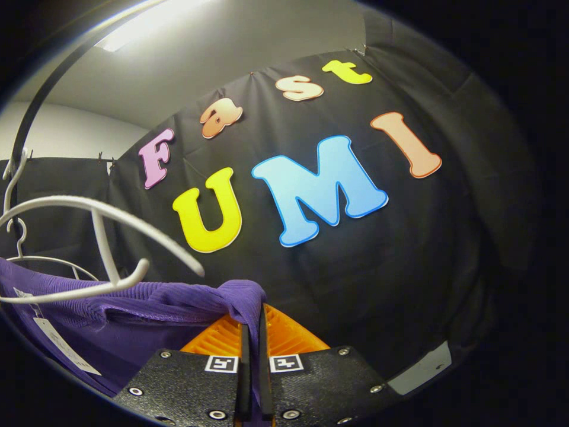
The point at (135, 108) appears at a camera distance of 140.4 centimeters.
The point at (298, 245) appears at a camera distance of 58.8 centimeters.
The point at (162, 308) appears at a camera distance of 9.9 centimeters.
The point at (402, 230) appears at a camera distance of 53.0 centimeters.
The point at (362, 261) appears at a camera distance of 54.6 centimeters.
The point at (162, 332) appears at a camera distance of 11.3 centimeters.
